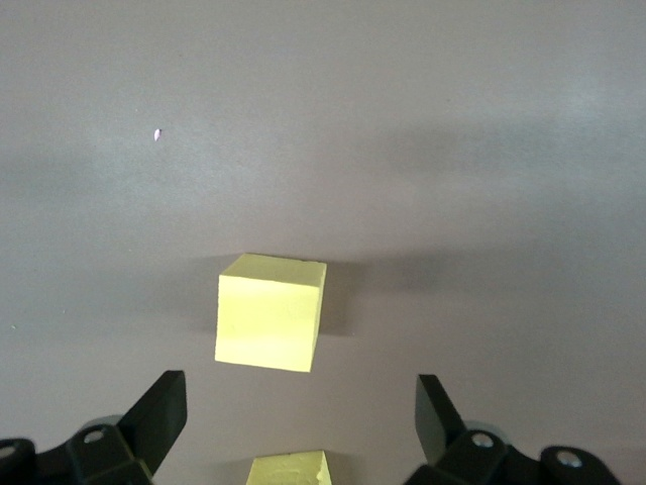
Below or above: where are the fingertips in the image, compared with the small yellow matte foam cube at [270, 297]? below
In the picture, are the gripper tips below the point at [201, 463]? no
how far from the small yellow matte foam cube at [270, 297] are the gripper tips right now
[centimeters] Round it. approx. 9 centimetres
